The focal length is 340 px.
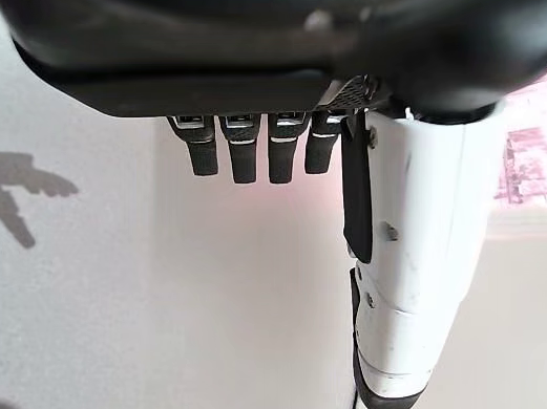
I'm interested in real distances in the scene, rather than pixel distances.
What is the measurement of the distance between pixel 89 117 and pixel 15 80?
0.120 m

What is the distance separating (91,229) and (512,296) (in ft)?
5.013

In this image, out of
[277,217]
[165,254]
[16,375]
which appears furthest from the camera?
[277,217]

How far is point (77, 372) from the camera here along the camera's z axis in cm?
58.2

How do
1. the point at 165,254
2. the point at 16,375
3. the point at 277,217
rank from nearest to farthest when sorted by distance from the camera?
the point at 16,375 < the point at 165,254 < the point at 277,217

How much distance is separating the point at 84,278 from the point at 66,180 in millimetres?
175

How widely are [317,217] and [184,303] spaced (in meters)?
0.665

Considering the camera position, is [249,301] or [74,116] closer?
[74,116]

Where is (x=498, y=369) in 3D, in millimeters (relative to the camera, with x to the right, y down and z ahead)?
(814, 600, 1267)

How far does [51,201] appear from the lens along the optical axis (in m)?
0.559

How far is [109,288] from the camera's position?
0.634 m

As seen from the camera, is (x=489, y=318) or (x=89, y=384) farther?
(x=489, y=318)

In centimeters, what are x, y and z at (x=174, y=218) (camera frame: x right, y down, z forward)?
(-22.1, 3.1, 75.3)

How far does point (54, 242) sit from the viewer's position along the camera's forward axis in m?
0.559

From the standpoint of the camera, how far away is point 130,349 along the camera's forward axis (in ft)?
2.179

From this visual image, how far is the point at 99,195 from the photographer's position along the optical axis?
24.37 inches

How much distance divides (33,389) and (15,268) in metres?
0.194

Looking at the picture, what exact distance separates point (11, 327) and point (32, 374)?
8.6 cm

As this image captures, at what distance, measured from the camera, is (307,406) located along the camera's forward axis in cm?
117.3

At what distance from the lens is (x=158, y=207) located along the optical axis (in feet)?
2.354

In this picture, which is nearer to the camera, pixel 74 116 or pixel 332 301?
pixel 74 116

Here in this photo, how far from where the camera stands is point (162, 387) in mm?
717

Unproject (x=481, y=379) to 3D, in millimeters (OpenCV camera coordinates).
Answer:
(751, 632, 1262)
